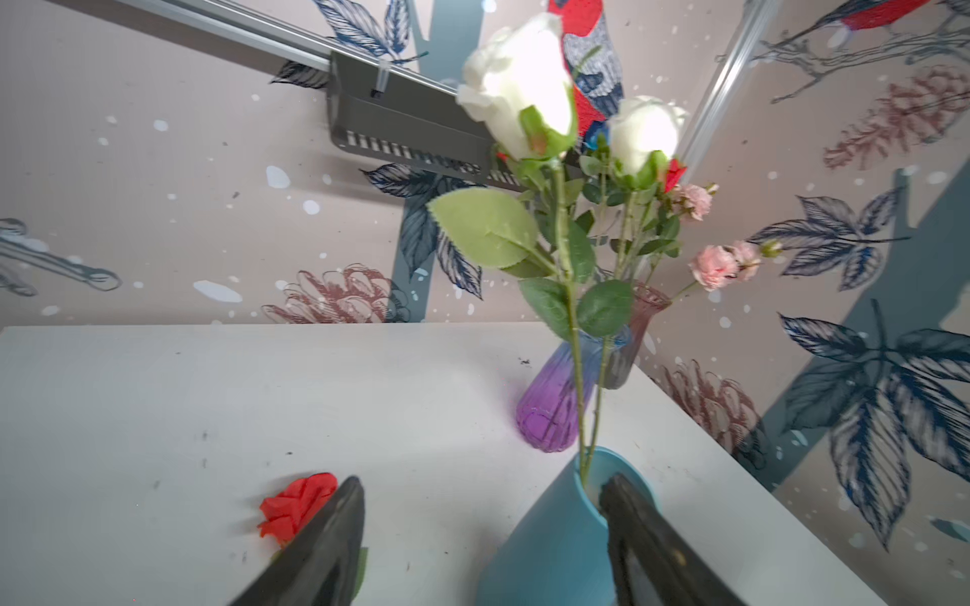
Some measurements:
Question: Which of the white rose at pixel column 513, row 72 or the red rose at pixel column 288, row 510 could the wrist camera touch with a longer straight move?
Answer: the red rose

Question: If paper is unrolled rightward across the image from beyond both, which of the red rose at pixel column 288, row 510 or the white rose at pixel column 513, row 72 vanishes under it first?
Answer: the red rose

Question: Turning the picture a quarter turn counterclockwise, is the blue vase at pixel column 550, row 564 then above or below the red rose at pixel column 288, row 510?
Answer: above

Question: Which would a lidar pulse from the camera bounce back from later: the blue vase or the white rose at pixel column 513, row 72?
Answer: the blue vase

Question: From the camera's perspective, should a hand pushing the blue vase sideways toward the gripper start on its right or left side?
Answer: right

